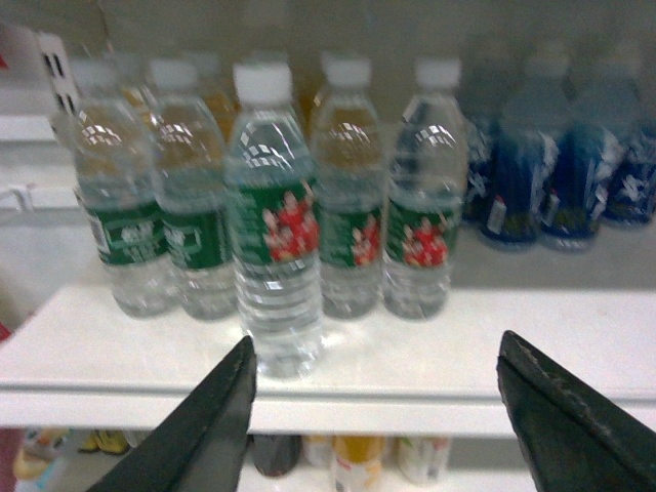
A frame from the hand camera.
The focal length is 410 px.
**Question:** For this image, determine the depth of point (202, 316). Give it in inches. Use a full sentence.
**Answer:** The camera is separated from point (202, 316) by 15 inches.

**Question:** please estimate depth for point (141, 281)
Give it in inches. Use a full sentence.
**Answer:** The depth of point (141, 281) is 15 inches.

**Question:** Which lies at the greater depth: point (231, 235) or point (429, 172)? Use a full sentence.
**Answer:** Of point (231, 235) and point (429, 172), the camera is farther from point (429, 172).

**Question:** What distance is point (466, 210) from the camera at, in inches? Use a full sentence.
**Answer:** Point (466, 210) appears at a camera distance of 21 inches.

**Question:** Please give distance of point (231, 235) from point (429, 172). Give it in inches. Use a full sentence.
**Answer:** From point (231, 235) to point (429, 172) it is 6 inches.

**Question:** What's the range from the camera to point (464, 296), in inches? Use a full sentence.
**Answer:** The distance from the camera to point (464, 296) is 17 inches.

